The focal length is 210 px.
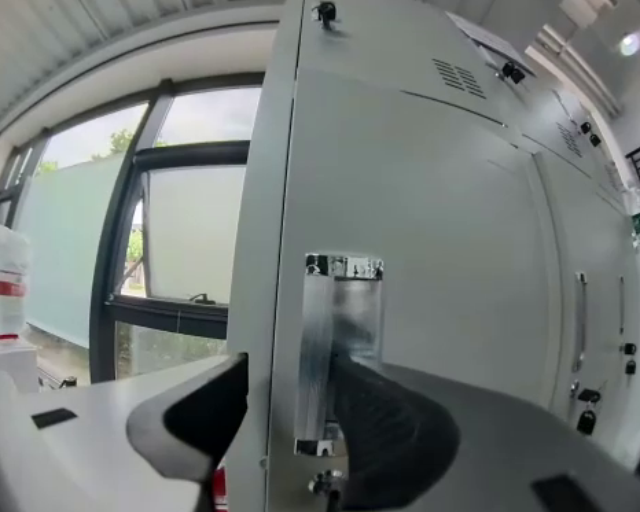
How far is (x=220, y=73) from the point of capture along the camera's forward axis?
1.01m

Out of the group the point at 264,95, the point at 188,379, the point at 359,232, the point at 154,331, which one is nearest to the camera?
the point at 188,379

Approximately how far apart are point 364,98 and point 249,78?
57.62 inches

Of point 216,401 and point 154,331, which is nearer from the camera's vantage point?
point 216,401

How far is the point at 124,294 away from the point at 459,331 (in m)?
1.26

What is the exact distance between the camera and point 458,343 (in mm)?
126

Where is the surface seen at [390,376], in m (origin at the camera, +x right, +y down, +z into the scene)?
(0.027, 0.045, 0.070)

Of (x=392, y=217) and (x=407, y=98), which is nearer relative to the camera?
(x=392, y=217)

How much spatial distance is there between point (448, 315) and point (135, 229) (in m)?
1.34

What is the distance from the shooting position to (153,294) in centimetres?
91.2

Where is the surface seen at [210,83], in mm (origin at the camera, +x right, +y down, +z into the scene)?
(-708, -1187, 1036)

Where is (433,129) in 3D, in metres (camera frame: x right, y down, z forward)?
(0.105, -0.112, 0.161)

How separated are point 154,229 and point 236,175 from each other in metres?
0.56

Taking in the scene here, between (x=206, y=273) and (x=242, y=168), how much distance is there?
0.58 metres

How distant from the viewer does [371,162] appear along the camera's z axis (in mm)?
133

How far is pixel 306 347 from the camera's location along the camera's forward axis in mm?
99

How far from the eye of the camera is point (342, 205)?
4.95 inches

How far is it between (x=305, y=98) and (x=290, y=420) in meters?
0.24

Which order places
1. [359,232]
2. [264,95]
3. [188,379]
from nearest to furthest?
1. [188,379]
2. [359,232]
3. [264,95]

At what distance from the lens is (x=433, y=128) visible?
0.16m

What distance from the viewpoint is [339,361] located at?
0.307ft

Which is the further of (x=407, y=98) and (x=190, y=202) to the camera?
(x=190, y=202)

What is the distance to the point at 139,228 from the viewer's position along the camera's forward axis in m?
0.90
